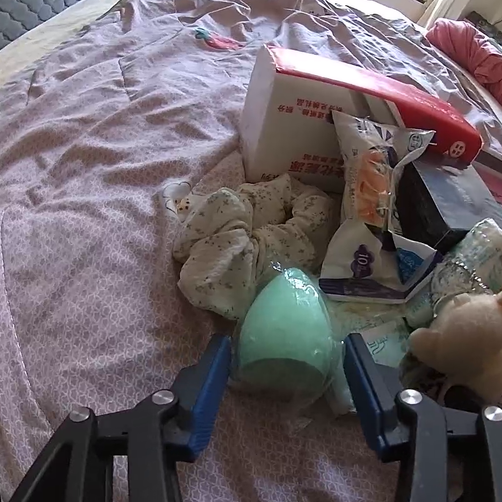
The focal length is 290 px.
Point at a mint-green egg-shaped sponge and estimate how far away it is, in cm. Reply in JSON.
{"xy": [284, 354], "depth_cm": 10.9}
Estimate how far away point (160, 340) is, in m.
0.12
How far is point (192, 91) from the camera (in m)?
0.22
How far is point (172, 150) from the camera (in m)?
0.18
